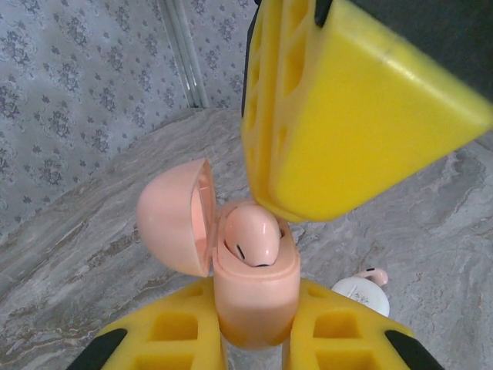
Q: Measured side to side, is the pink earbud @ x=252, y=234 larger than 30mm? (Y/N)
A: N
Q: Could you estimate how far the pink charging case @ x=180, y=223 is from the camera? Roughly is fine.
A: about 68mm
